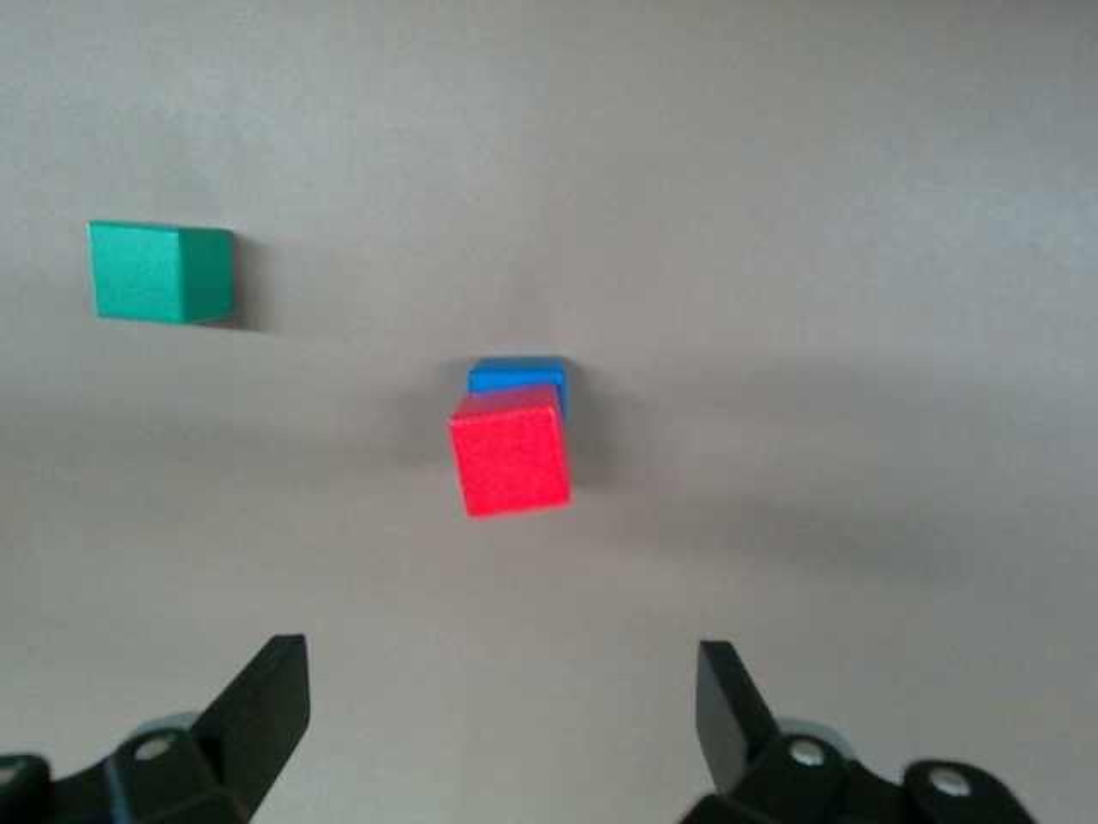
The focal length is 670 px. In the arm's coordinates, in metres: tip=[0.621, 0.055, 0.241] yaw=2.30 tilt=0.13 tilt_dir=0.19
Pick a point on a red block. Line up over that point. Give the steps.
Red block: pixel (505, 430)
Where the gripper would land: (547, 472)
Offset right in the picture ≈ -0.019 m
Offset up in the picture ≈ 0.021 m
Picture right, in the arm's axes = (cos(yaw), sin(yaw)) = (cos(2.30), sin(2.30)) = (-0.666, 0.746)
Picture up, in the arm's axes = (-sin(yaw), cos(yaw)) = (-0.746, -0.666)
Move = offset right × picture right + offset up × picture up = -0.019 × (-0.666, 0.746) + 0.021 × (-0.746, -0.666) = (-0.003, -0.028) m
Goal = tip + move = (0.621, 0.055) + (-0.003, -0.028) = (0.618, 0.027) m
Length of the move = √((-0.003)² + (-0.028)²) = 0.028 m
Lined up before the move (within 0.02 m)? 0.028 ≥ 0.02, so no
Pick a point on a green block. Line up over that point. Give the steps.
Green block: pixel (155, 273)
Where the gripper would land: (547, 472)
Offset right in the picture ≈ -0.201 m
Offset up in the picture ≈ 0.093 m
Picture right, in the arm's axes = (cos(yaw), sin(yaw)) = (cos(2.30), sin(2.30)) = (-0.666, 0.746)
Picture up, in the arm's axes = (-sin(yaw), cos(yaw)) = (-0.746, -0.666)
Move = offset right × picture right + offset up × picture up = -0.201 × (-0.666, 0.746) + 0.093 × (-0.746, -0.666) = (0.064, -0.212) m
Goal = tip + move = (0.621, 0.055) + (0.064, -0.212) = (0.685, -0.157) m
Length of the move = √(0.064² + (-0.212)²) = 0.221 m
Lined up before the move (within 0.02 m)? 0.221 ≥ 0.02, so no
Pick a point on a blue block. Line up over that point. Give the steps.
Blue block: pixel (498, 373)
Where the gripper would land: (547, 472)
Offset right in the picture ≈ -0.028 m
Offset up in the picture ≈ 0.039 m
Picture right, in the arm's axes = (cos(yaw), sin(yaw)) = (cos(2.30), sin(2.30)) = (-0.666, 0.746)
Picture up, in the arm's axes = (-sin(yaw), cos(yaw)) = (-0.746, -0.666)
Move = offset right × picture right + offset up × picture up = -0.028 × (-0.666, 0.746) + 0.039 × (-0.746, -0.666) = (-0.010, -0.047) m
Goal = tip + move = (0.621, 0.055) + (-0.010, -0.047) = (0.611, 0.008) m
Length of the move = √((-0.010)² + (-0.047)²) = 0.048 m
Lined up before the move (within 0.02 m)? 0.048 ≥ 0.02, so no
